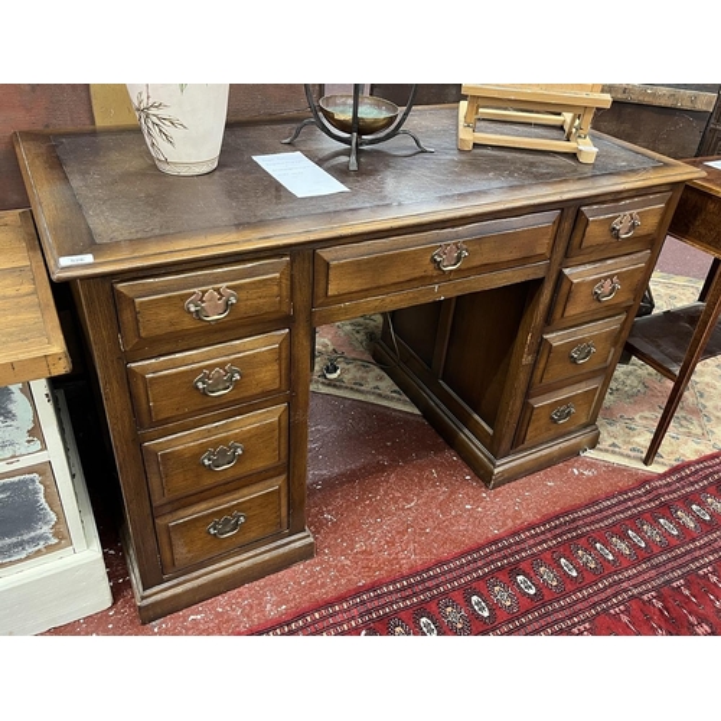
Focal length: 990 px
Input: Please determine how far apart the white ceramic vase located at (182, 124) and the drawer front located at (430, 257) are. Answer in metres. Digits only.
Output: 0.58
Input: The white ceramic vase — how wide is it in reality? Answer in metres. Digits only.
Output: 0.22
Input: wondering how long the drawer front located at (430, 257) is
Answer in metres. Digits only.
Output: 0.52
